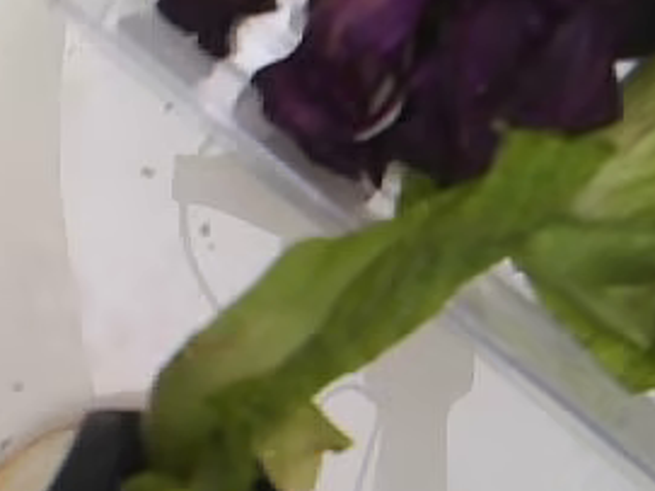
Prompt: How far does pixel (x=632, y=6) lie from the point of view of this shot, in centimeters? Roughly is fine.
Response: Roughly 23 cm.

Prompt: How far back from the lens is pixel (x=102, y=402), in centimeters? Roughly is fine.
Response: About 27 cm.

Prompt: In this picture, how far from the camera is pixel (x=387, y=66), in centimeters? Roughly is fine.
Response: Close to 24 cm.

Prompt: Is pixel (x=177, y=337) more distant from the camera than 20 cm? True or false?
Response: True

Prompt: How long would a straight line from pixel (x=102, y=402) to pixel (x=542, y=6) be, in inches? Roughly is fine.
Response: Straight line: 5 in.

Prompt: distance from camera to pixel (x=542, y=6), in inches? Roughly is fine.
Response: About 9 in from the camera.

